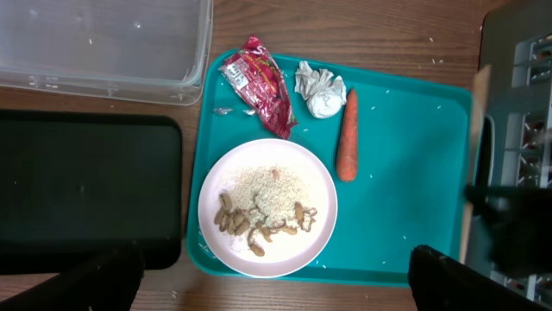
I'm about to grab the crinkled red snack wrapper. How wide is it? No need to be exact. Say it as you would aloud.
Fifty-seven millimetres.
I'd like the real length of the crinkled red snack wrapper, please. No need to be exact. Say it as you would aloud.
One hundred nineteen millimetres.
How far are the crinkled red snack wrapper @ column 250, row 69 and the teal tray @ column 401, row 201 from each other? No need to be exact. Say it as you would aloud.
Two hundred ninety-two millimetres.
